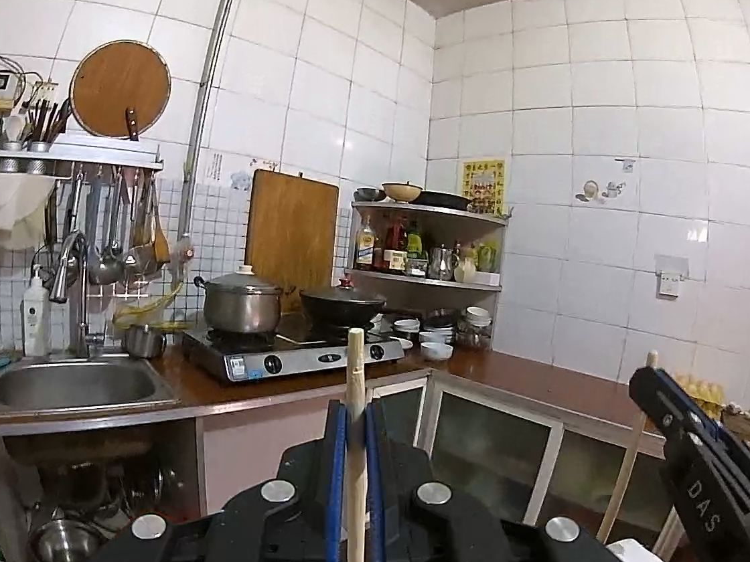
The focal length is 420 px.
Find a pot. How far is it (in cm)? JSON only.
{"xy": [240, 300], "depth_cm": 119.2}
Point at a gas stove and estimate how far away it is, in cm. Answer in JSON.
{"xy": [300, 348], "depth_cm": 124.0}
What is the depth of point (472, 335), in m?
1.918
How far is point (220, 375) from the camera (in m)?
1.069
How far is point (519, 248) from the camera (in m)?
1.865
